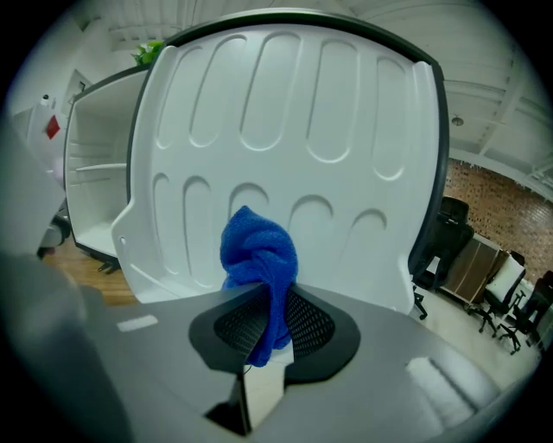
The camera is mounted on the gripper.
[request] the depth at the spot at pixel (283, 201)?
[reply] I'd estimate 118 mm.
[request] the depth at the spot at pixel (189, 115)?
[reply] I'd estimate 103 mm.
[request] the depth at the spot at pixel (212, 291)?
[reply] I'd estimate 162 mm.
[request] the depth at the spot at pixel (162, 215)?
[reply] I'd estimate 139 mm.
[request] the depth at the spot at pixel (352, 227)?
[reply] I'd estimate 116 mm.
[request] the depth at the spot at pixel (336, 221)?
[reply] I'd estimate 117 mm.
